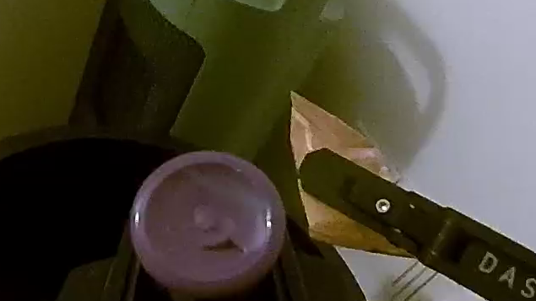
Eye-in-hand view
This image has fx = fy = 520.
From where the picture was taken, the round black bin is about 12 in away.
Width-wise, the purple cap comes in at 1 in.
